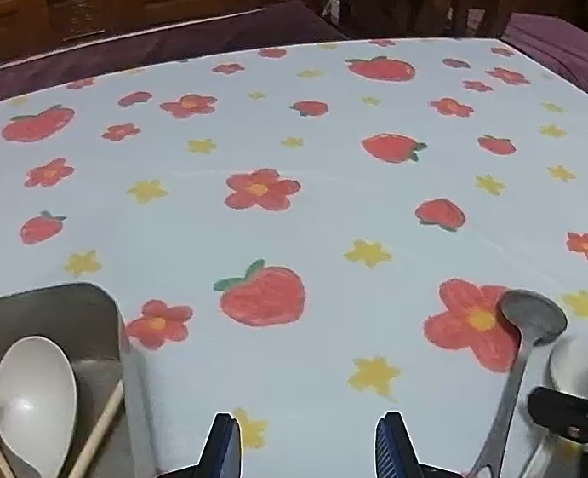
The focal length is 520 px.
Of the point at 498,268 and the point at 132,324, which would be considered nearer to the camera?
the point at 132,324

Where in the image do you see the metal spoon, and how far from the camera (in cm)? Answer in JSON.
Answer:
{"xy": [523, 331], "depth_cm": 26.6}

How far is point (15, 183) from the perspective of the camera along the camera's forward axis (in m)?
0.403

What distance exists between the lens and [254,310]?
11.37 inches

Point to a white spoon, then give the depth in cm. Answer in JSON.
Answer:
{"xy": [38, 390], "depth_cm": 21.2}

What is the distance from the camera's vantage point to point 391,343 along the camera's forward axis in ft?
0.885

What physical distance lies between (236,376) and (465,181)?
24.5 cm

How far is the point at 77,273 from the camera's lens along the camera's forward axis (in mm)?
312

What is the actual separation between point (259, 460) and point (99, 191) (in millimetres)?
255

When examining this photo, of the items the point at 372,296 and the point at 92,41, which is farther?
the point at 92,41

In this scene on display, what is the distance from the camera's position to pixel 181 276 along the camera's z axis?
1.021ft

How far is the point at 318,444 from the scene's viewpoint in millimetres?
223

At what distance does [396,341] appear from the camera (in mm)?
271

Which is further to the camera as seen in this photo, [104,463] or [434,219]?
[434,219]

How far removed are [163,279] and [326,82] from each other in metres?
0.323

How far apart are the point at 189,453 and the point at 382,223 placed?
20.0 cm

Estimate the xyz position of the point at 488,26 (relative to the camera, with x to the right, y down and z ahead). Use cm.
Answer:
(32.8, -37.3, 80.8)

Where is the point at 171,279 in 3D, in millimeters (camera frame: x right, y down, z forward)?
(-74, 23, 308)

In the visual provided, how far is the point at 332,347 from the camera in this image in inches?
10.58
